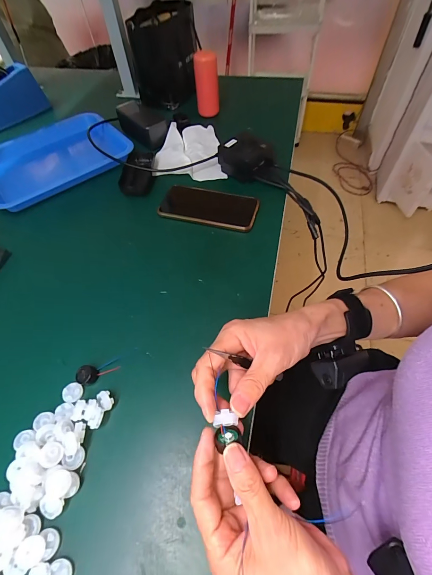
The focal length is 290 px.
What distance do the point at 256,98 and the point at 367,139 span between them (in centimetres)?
159.3

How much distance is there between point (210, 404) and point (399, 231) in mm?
1697

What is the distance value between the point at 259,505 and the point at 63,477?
0.633ft

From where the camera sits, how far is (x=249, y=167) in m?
0.514

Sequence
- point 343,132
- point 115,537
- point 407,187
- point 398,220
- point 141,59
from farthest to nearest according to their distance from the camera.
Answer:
point 343,132 > point 398,220 > point 407,187 > point 141,59 > point 115,537

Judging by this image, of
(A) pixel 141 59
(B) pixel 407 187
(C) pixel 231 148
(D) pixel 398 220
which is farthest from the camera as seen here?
(D) pixel 398 220

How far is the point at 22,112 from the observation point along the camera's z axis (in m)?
0.706

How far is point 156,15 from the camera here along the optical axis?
656mm

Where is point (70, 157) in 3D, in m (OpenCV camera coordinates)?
(-0.359, -0.321, 0.700)

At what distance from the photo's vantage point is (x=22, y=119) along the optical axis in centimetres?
71.0

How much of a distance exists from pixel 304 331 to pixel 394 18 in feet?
7.716

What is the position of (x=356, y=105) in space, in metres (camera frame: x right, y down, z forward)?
(1.051, -1.366, 2.107)

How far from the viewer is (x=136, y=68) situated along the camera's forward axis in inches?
26.18

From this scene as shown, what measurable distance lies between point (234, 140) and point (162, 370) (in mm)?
424

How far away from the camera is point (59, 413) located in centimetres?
32.0

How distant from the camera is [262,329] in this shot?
0.857 feet

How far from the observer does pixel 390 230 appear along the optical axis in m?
1.555

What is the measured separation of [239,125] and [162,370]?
0.770 metres

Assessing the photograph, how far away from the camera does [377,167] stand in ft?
5.954

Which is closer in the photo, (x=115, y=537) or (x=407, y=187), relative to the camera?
(x=115, y=537)

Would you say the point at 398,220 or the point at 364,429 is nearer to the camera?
the point at 364,429

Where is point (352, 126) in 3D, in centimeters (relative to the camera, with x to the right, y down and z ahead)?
(104.4, -123.8, 215.7)

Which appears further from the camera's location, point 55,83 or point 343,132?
point 343,132
